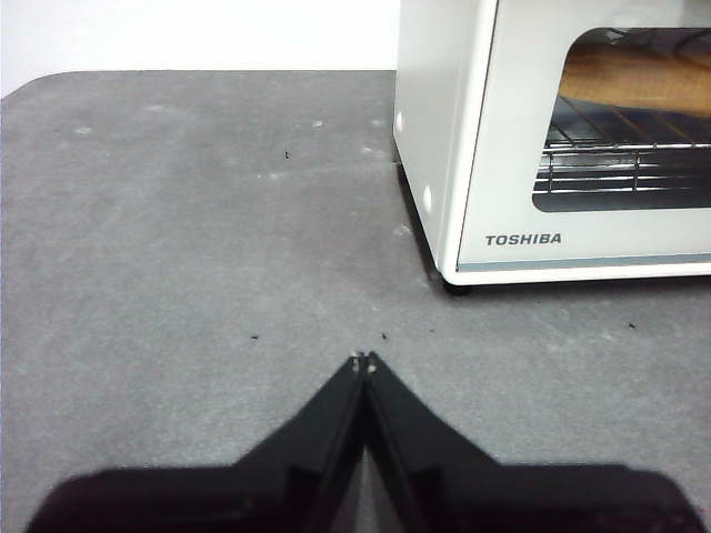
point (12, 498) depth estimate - 0.203 m
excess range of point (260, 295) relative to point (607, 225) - 0.042 m
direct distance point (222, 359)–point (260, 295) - 0.052 m
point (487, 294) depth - 0.309 m
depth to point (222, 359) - 0.264 m
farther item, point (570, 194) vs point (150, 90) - point (150, 90)
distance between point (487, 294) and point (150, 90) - 0.491 m
